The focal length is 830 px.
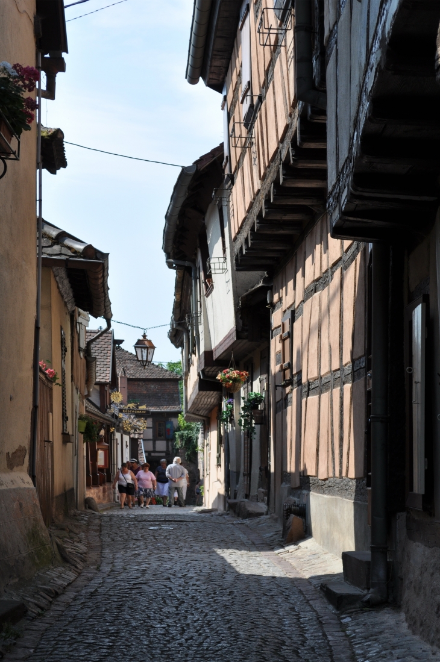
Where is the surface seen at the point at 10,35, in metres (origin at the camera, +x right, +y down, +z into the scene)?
(-1.94, -2.74, 7.70)

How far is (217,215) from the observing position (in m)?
15.5

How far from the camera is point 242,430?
15.1 metres

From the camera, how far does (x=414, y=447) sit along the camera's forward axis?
5.16 m

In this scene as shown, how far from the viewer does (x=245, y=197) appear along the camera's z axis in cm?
1106

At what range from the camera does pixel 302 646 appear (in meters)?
4.84

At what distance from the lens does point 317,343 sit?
29.2 feet

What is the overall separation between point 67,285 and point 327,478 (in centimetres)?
745

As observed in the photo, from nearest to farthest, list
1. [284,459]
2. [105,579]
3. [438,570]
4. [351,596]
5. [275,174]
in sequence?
[438,570]
[351,596]
[105,579]
[275,174]
[284,459]

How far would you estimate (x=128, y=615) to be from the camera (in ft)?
18.6

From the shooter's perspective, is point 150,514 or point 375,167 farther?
point 150,514

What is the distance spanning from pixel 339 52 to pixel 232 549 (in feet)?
18.9

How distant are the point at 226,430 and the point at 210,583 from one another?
12751mm

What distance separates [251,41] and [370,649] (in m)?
7.89

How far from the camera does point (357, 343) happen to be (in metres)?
7.09

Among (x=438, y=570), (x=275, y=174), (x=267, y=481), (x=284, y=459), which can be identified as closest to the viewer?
(x=438, y=570)

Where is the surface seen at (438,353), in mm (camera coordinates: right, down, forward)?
(1300, 133, 4941)

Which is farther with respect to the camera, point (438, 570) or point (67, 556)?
point (67, 556)

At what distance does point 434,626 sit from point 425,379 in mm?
1432

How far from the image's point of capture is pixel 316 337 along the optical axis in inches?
354

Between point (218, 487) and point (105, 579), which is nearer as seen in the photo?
point (105, 579)

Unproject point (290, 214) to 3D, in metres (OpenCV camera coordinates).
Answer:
(0.80, -1.33, 9.52)

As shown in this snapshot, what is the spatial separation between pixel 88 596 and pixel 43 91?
7237 mm
